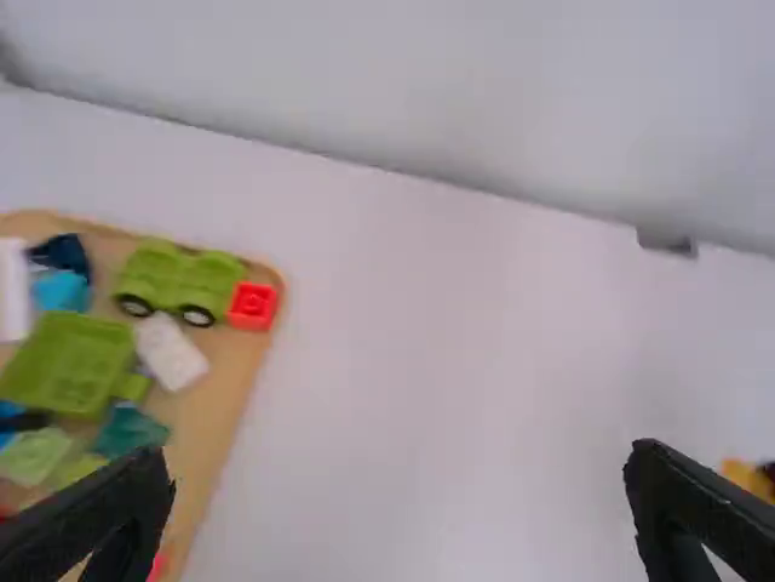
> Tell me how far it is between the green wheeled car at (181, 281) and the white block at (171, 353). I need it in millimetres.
Approx. 59 millimeters
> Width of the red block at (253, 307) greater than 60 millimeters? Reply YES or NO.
NO
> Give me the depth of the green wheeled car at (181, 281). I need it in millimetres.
Approx. 375 millimeters
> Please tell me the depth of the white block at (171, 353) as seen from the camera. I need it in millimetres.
Approx. 351 millimeters
